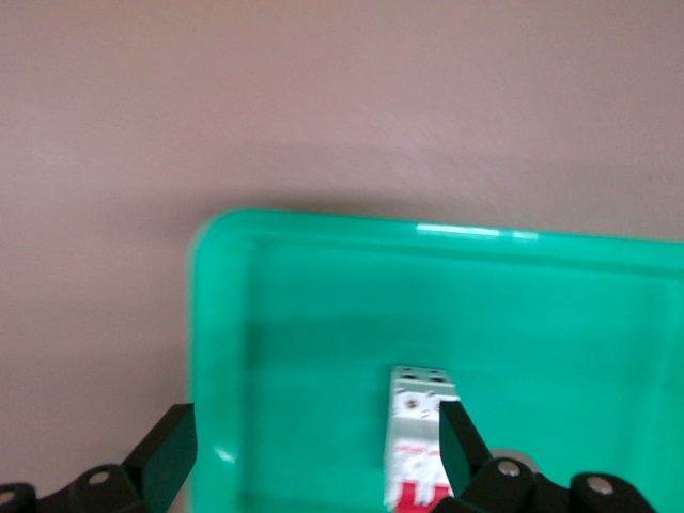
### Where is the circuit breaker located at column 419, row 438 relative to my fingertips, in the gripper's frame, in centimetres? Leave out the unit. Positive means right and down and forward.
+5.3, +4.7, +5.8

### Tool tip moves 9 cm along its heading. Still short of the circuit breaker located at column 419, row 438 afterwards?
No.

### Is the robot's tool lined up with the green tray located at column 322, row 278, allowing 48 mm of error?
Yes.

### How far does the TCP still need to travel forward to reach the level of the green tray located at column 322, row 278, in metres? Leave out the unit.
0.118

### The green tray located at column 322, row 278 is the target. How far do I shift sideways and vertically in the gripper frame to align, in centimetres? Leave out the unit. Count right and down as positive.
-0.3, -3.3

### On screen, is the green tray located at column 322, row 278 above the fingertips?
Yes.

